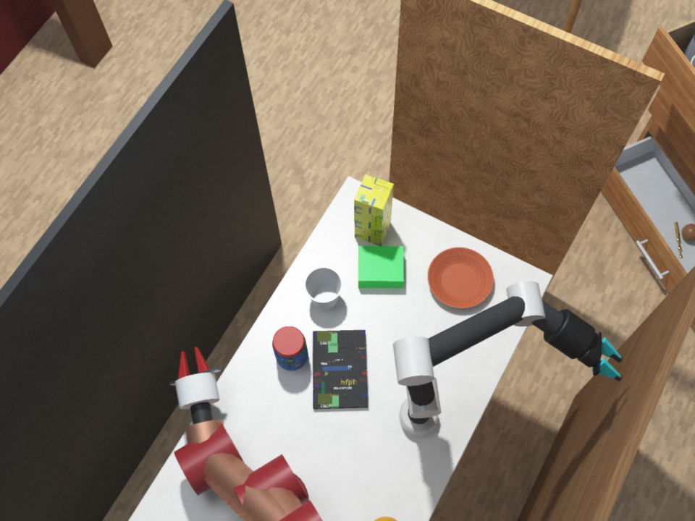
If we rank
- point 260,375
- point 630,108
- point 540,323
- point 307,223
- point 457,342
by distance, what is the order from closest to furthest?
point 457,342 < point 540,323 < point 630,108 < point 260,375 < point 307,223

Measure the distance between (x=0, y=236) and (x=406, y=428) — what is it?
1.654m

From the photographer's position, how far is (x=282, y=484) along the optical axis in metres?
1.565

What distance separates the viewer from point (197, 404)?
1.712 metres

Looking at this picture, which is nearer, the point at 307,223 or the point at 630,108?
the point at 630,108

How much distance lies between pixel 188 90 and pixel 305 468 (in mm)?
808

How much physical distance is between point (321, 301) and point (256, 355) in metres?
0.190

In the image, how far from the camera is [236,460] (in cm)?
164.3

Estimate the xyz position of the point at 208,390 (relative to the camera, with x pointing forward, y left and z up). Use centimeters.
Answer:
(170.9, 27.9, -26.0)

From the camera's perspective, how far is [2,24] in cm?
291.4

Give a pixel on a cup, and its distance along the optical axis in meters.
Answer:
(323,286), 1.935 meters

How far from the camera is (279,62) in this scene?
3.032 metres

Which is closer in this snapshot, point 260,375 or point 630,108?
point 630,108

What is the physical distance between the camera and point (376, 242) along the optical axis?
1.969 m

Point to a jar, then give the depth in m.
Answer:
(289, 348), 1.771 m

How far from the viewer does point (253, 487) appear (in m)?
1.566

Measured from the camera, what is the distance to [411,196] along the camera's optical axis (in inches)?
100.70

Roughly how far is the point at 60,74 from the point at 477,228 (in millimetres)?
1592

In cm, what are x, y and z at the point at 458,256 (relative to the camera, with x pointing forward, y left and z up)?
(195.2, -25.4, 0.9)
